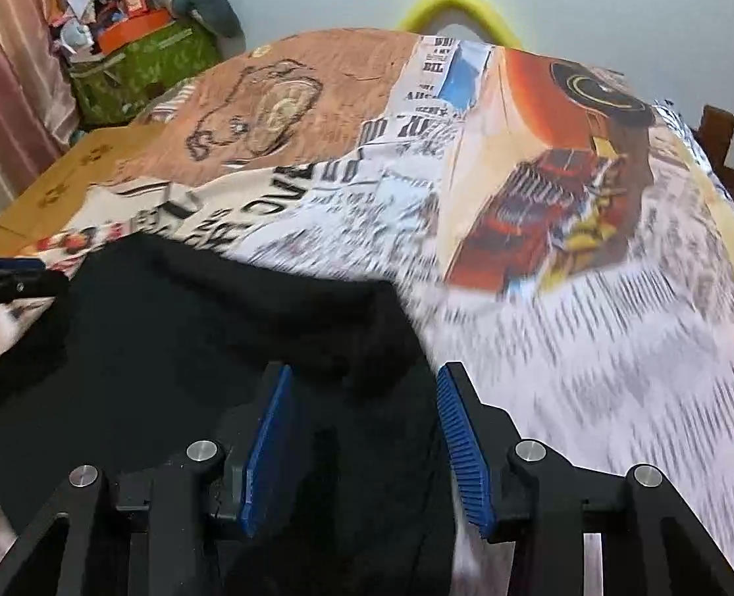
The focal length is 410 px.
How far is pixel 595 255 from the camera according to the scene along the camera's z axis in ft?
0.70

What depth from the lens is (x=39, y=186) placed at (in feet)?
2.09

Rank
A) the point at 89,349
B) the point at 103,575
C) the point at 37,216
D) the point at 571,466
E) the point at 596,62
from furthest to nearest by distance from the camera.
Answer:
the point at 596,62
the point at 37,216
the point at 89,349
the point at 571,466
the point at 103,575

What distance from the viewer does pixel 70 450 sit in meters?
0.14

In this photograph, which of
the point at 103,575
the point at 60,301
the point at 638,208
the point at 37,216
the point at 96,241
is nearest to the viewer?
the point at 103,575

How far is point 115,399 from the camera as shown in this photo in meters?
0.16

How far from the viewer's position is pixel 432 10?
1057mm

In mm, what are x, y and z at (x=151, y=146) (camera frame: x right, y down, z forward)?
(-342, -236, 544)

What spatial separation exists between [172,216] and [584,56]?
4.185 ft

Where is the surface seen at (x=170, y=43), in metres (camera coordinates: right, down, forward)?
(-0.741, -0.944, 1.172)

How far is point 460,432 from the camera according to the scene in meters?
0.09

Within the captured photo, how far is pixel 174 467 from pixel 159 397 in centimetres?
10.1

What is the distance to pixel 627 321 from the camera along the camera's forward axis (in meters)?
0.18

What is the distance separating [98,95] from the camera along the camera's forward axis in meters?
1.23

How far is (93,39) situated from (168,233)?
5.025 ft

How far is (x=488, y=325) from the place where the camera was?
201 millimetres

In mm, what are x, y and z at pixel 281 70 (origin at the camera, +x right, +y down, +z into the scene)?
(-131, -348, 543)

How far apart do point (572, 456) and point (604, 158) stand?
0.32m

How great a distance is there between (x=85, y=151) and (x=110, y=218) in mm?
436

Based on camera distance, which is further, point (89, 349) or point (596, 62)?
point (596, 62)

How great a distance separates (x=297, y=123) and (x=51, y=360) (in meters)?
0.40

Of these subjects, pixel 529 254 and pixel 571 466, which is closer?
pixel 571 466

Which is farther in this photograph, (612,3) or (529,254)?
(612,3)
